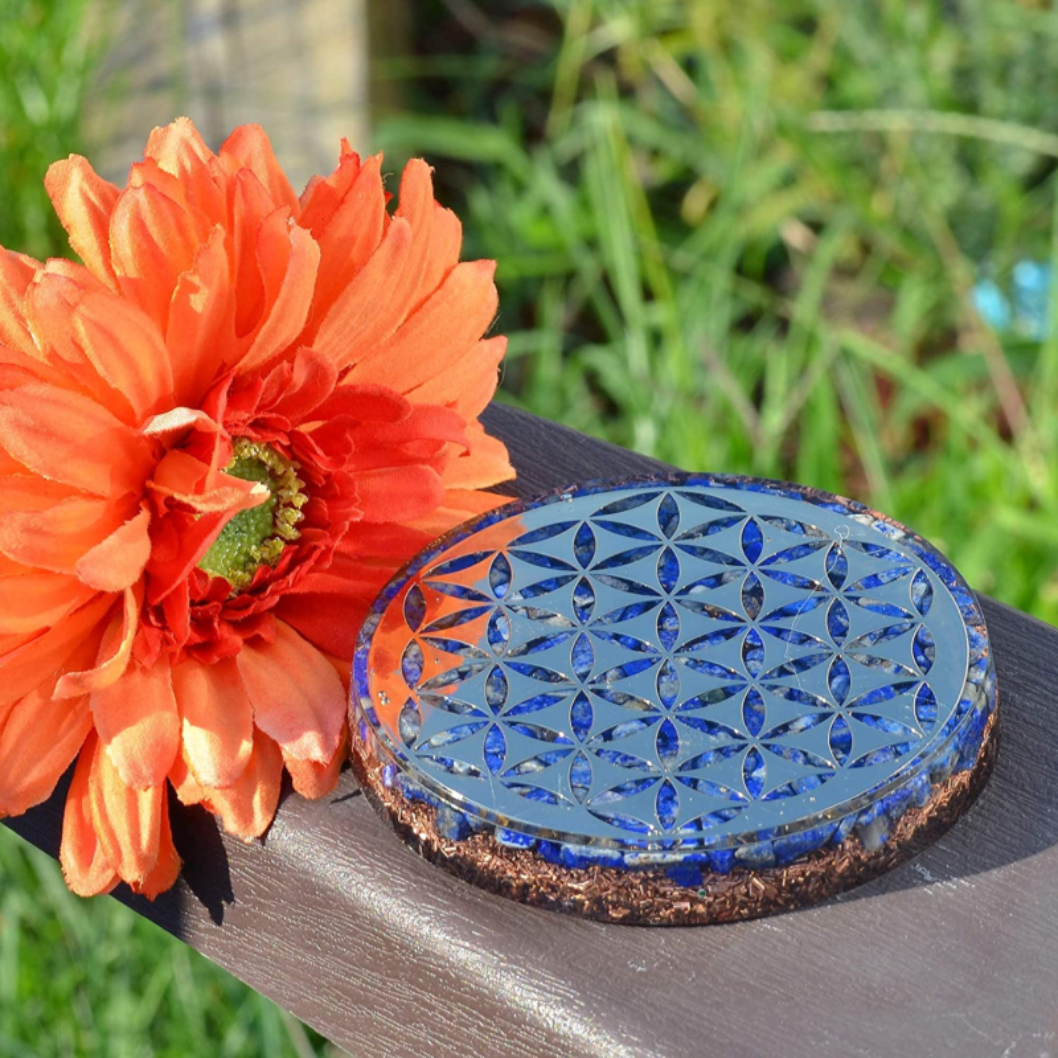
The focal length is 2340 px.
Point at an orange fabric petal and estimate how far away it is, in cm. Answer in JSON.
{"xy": [201, 320], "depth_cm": 36.2}
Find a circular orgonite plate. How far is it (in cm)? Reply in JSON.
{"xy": [675, 697], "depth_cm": 36.1}
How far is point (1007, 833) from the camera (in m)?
0.36
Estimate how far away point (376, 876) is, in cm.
36.7
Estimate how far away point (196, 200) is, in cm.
37.5
